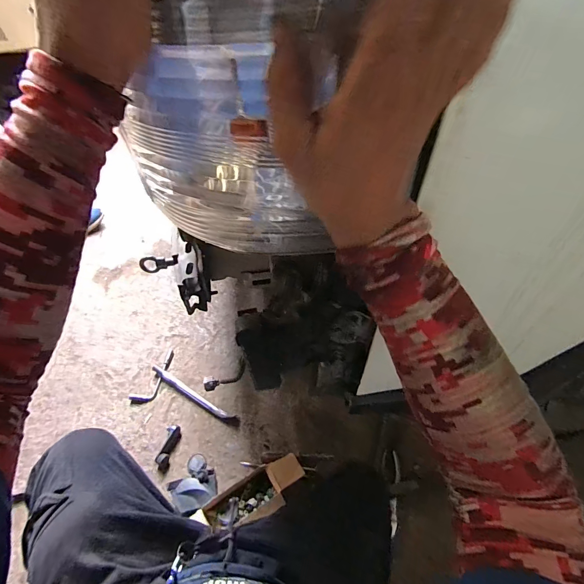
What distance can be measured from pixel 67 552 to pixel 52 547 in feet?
0.069

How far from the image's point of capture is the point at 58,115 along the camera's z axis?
0.198 metres

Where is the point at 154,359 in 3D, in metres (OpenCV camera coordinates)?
(-0.449, 0.221, 1.131)

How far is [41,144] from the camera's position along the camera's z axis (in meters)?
0.200

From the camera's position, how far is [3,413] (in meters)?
0.225

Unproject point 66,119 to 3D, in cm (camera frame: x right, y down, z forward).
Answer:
(-13.0, -10.0, 20.0)

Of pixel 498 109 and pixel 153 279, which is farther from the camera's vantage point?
pixel 153 279

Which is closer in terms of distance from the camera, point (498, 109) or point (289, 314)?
point (289, 314)

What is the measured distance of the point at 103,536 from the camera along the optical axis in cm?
47.8

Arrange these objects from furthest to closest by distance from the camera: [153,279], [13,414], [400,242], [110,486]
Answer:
1. [153,279]
2. [110,486]
3. [13,414]
4. [400,242]

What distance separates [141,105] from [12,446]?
27.5 centimetres

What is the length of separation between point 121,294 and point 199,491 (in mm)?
780

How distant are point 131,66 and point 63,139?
0.061 m

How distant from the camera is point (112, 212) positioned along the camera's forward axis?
153.6cm

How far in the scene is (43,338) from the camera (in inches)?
9.68

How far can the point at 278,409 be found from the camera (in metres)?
1.037

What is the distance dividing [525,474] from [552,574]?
49 millimetres

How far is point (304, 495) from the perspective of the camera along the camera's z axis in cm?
85.0

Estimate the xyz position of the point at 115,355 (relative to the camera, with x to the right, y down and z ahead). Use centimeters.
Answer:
(-58.2, 20.9, 114.5)

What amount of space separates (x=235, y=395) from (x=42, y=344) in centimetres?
87.6

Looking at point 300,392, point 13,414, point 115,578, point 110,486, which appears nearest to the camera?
point 13,414

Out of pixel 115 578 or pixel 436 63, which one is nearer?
pixel 436 63

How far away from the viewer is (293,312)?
46.9 cm
